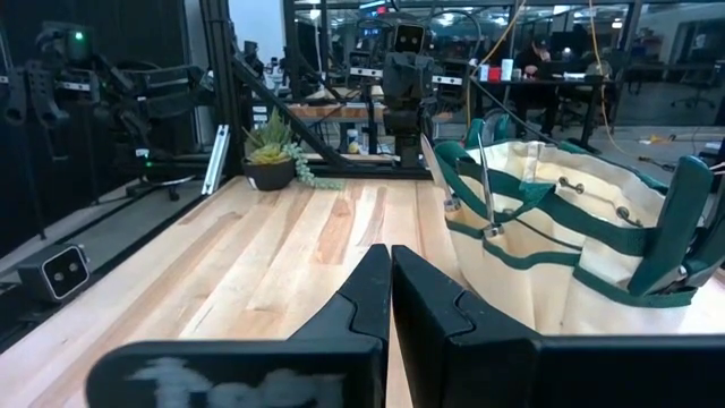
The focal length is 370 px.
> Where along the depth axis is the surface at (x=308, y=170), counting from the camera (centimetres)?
Looks like 69.6 cm.
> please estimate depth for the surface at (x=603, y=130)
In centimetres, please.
Maybe 466.0 cm.
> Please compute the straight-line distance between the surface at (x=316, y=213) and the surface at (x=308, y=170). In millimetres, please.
approx 134 mm
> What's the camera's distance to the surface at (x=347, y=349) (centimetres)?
3.5 cm from the camera.
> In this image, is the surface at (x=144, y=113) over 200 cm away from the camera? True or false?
false
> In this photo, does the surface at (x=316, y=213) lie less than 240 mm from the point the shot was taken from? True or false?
false
